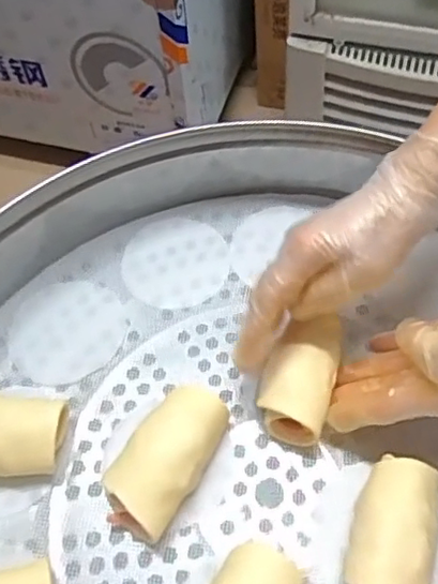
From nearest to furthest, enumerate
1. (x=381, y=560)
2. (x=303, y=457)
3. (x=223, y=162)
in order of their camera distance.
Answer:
1. (x=381, y=560)
2. (x=303, y=457)
3. (x=223, y=162)

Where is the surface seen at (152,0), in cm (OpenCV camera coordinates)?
(-10.7, -47.3, 98.3)

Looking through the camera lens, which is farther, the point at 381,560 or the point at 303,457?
the point at 303,457

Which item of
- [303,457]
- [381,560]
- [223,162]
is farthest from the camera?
[223,162]

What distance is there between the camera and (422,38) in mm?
1141

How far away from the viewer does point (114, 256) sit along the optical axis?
541mm

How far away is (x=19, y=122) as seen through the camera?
4.435 ft

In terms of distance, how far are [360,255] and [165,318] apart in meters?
0.190

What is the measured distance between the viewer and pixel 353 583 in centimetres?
38.2

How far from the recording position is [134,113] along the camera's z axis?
1.214 meters

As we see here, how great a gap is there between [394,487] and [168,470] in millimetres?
138

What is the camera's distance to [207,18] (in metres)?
1.123

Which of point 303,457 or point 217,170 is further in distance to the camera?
point 217,170

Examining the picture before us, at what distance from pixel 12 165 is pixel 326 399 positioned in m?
1.239

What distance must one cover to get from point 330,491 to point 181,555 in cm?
10.4

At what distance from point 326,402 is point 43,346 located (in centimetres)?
21.7

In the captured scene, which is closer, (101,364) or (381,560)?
(381,560)

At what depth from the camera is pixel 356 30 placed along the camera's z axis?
3.793 ft

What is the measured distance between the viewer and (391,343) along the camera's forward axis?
0.442 meters

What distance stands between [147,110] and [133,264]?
743 millimetres

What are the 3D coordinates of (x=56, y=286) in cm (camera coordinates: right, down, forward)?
(-13.1, -0.7, 52.8)

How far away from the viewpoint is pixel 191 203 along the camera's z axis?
0.564 meters

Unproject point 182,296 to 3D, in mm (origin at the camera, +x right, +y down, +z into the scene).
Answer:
(-28, 1, 521)
